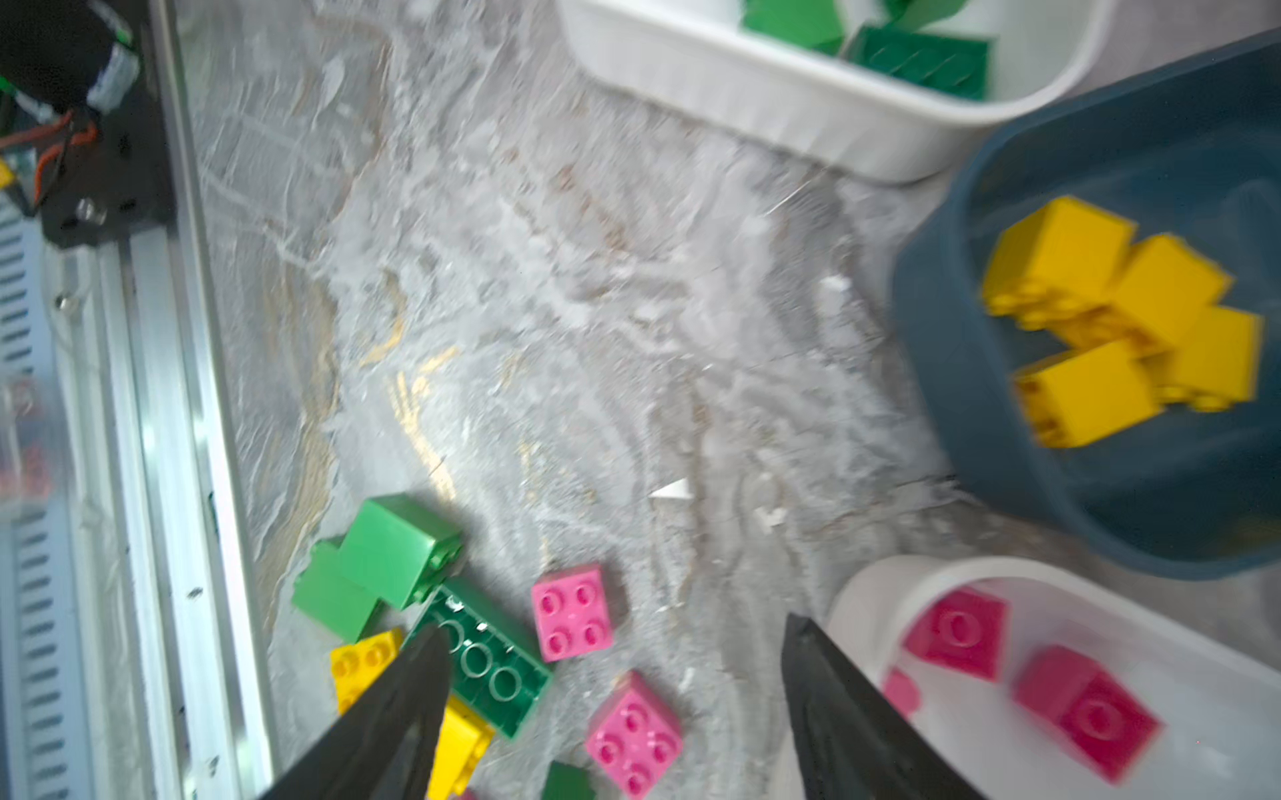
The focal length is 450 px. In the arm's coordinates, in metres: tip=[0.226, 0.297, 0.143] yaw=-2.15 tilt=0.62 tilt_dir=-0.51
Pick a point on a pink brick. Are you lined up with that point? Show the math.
Pink brick: at (634, 734)
Spot straight below the gripper: (620, 543)
Gap right in the picture: about 0.006 m
Gap up in the picture: about -0.071 m
Picture right, in the arm's axes = (cos(yaw), sin(yaw)) = (cos(-2.15), sin(-2.15)) = (-0.547, -0.837)
Picture up, in the arm's axes = (-sin(yaw), cos(yaw)) = (0.837, -0.547)
Move = gap right * picture right + gap up * picture up = 0.006 * (-0.547, -0.837) + (-0.071) * (0.837, -0.547) = (-0.063, 0.034) m
Target = tip + move = (0.226, 0.297) + (-0.063, 0.034) = (0.163, 0.331) m
Length of the move = sqrt((-0.063)^2 + 0.034^2) = 0.072 m
Lined up (within 0.02 m)? 0.072 >= 0.02, so no
